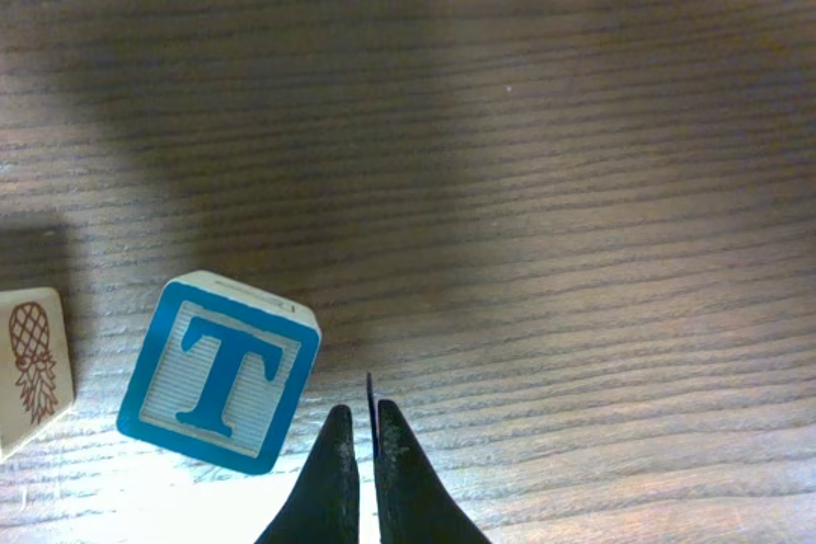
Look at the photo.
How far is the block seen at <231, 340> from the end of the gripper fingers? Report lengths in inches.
Around 1.2 in to the block seen at <231, 340>.
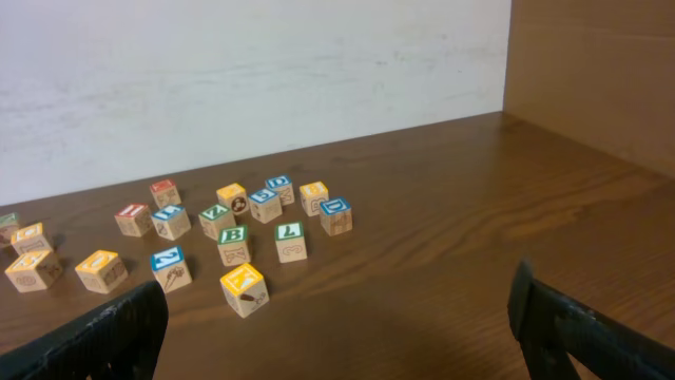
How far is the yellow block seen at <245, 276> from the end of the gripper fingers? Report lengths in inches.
Around 9.2 in to the yellow block seen at <245, 276>.
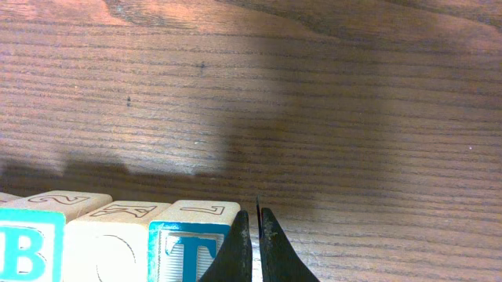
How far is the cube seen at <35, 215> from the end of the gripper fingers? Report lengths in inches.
Around 3.0 in to the cube seen at <35, 215>.
